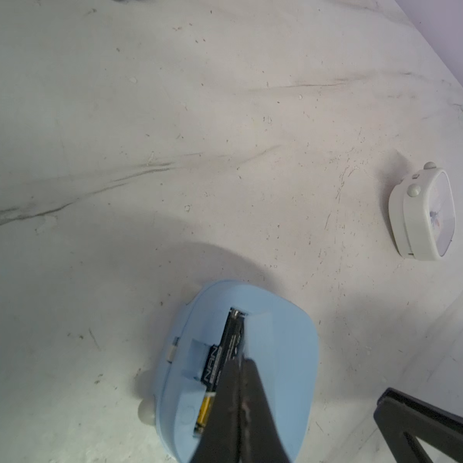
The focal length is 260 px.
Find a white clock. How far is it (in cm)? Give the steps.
Position in the image: (422, 203)
Edge pixels: (415, 173), (430, 260)
Apparent span = sqrt((430 - 415)^2 + (260 - 173)^2) = 88 px
Actual span ≈ 9.4 cm
Distance = focal length * actual span / apparent span = 260 * 9.4 / 88 = 27.8 cm
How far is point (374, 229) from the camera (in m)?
0.296
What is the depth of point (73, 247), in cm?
13.7
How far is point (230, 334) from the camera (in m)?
0.139
